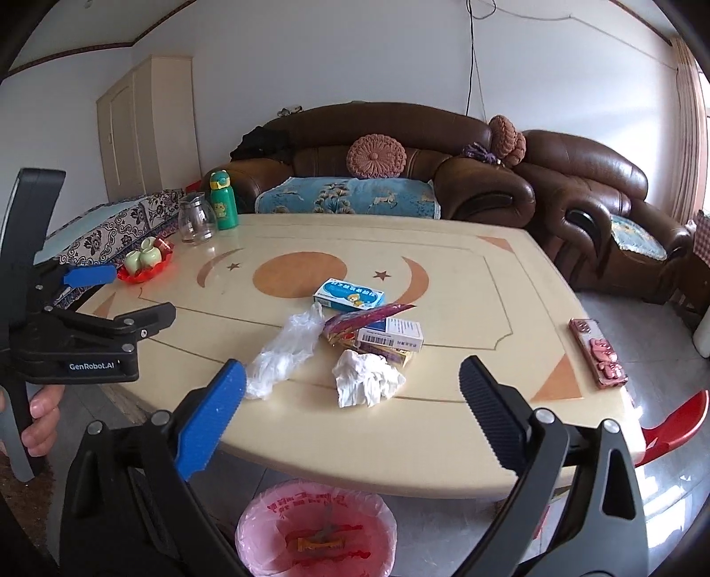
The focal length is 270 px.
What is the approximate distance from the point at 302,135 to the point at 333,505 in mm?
1985

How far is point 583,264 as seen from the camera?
112.5 cm

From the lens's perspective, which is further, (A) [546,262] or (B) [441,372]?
(A) [546,262]

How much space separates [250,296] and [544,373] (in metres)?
0.545

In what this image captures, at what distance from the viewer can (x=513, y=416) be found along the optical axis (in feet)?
0.231

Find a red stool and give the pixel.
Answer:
(674, 423)

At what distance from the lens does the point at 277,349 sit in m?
0.335

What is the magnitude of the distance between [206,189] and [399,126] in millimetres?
1263

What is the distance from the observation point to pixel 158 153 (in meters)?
1.763

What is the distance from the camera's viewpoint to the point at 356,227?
80.1cm

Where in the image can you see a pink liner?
(315, 528)

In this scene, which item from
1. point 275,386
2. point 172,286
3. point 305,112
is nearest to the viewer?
point 275,386

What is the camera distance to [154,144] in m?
1.696

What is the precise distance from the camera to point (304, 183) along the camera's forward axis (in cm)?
144.1

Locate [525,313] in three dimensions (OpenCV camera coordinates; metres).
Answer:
(0.323, 0.052, 0.444)

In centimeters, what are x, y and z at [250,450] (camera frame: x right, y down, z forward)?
(-12.3, 19.3, 26.2)

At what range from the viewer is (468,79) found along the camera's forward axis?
1423 mm

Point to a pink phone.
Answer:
[596, 352]

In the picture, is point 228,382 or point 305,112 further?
point 305,112

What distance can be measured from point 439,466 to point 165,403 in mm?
372
